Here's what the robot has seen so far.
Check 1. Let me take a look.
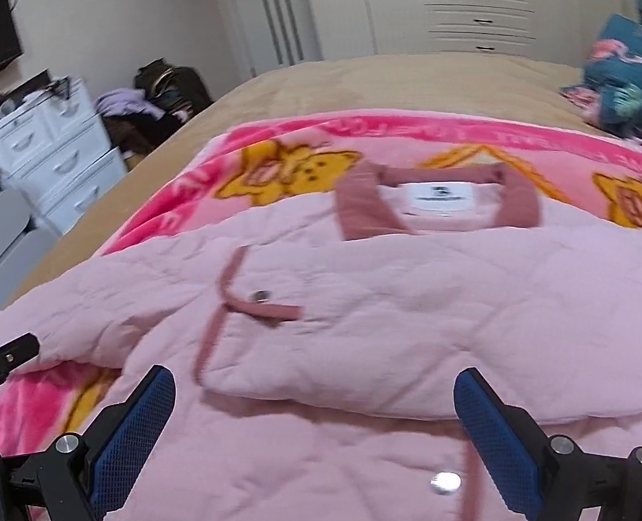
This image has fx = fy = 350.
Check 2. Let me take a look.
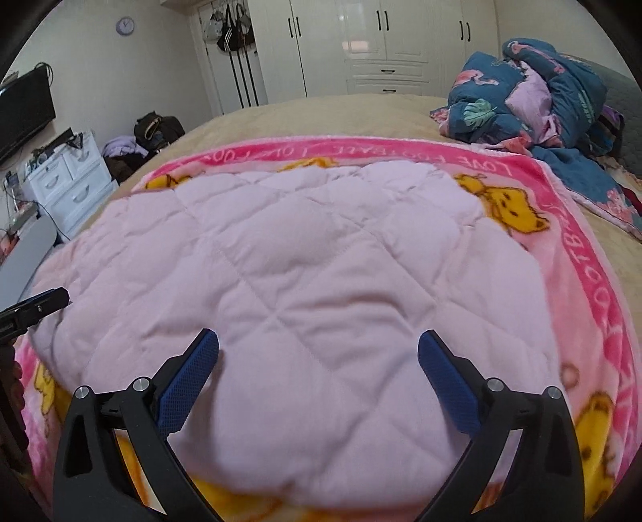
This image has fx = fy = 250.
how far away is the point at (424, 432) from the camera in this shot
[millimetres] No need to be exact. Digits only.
77
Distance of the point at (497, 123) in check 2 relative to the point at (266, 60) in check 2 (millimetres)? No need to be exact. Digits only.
2270
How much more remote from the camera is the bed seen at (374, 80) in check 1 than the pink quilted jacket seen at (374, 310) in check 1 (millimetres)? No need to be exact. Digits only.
764
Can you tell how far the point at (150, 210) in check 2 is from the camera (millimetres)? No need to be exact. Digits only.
209
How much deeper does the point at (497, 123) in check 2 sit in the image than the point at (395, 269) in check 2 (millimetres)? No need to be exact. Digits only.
304
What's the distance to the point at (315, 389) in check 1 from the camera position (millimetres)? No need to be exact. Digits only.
204
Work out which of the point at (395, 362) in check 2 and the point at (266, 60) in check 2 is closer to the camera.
point at (395, 362) in check 2
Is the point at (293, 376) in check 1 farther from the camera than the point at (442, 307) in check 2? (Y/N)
Y
